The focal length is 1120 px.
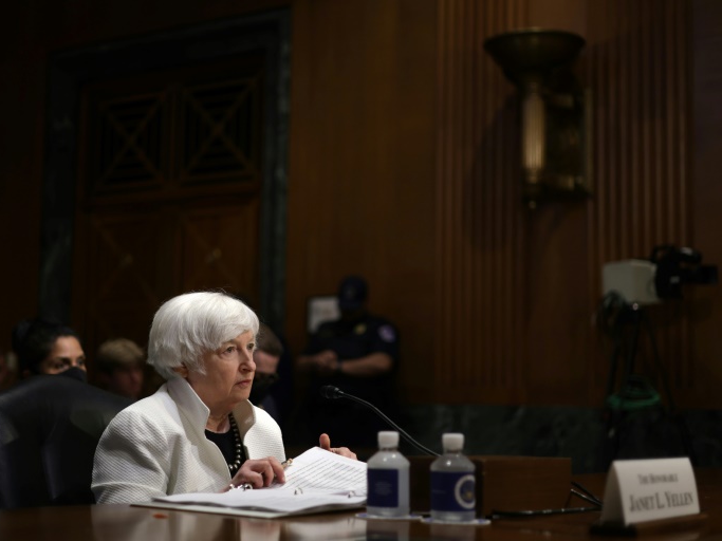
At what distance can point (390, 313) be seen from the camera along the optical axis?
755 cm

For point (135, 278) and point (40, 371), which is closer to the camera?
point (40, 371)

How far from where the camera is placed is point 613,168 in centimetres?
684

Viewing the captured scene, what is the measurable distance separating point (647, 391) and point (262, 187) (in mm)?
3366

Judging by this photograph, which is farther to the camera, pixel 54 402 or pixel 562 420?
pixel 562 420

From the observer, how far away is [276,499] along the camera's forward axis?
2.20 metres

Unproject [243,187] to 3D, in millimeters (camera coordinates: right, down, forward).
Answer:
(-892, -631, 8531)

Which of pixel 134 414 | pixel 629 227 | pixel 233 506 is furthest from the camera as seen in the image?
pixel 629 227

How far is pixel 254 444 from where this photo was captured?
3.09 metres

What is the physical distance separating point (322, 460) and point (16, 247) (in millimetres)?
7520

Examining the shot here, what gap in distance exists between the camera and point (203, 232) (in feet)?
28.6

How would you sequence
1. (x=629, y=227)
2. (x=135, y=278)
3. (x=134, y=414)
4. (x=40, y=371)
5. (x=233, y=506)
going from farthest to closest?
(x=135, y=278), (x=629, y=227), (x=40, y=371), (x=134, y=414), (x=233, y=506)

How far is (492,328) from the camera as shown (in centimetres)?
718

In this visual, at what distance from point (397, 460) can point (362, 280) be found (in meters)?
5.34

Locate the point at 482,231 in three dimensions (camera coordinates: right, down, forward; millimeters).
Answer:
(784, -249, 7258)

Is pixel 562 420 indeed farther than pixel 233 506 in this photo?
Yes

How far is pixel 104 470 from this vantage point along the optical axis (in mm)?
2672

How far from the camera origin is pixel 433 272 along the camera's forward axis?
7.42 metres

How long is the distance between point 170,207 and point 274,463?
6.66 metres

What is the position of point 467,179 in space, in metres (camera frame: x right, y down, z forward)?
(0.70, -0.60, 7.34)

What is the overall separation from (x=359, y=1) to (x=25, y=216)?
3.54 meters

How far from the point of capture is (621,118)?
22.5ft

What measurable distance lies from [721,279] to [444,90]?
2221 millimetres
